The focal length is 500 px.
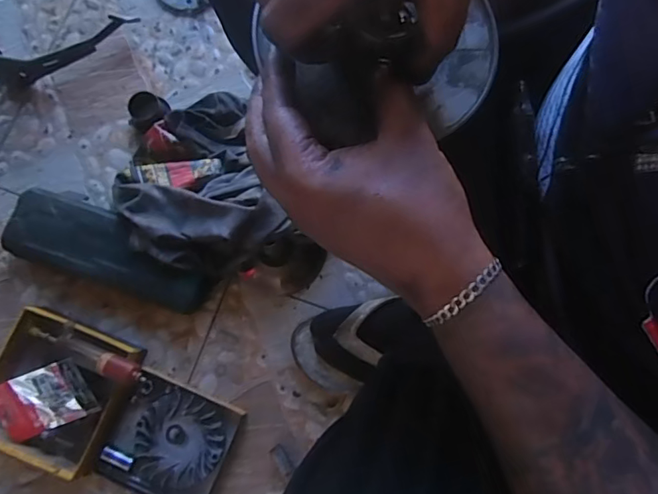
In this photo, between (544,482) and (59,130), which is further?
(59,130)

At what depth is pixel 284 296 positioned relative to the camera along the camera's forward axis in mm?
709

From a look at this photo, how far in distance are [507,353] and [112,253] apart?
0.577 m

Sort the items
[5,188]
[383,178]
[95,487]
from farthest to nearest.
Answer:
[5,188] → [95,487] → [383,178]

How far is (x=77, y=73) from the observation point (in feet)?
2.541

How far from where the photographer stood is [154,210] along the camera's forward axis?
2.166ft

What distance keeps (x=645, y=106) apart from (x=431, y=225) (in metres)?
0.121

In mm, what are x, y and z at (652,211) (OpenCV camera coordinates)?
(161, -18, 250)

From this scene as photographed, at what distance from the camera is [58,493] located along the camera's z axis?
0.669 meters

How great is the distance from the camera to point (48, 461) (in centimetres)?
65.3

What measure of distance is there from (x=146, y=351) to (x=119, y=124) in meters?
0.342

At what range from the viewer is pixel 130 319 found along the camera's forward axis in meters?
0.708

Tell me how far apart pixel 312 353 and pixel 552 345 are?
0.461 meters

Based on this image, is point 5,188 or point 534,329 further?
point 5,188

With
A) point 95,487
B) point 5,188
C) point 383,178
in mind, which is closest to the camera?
point 383,178

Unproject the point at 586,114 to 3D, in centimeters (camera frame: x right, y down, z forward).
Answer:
(13.8, -7.1, 26.8)

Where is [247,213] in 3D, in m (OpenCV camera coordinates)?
(-0.098, -0.041, 0.612)

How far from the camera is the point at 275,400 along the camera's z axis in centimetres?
68.5

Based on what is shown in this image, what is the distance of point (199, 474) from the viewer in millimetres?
655

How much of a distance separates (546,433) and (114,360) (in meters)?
0.541

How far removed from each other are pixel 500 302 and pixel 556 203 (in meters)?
0.105

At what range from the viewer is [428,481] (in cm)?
28.7

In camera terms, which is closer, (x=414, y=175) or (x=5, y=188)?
(x=414, y=175)
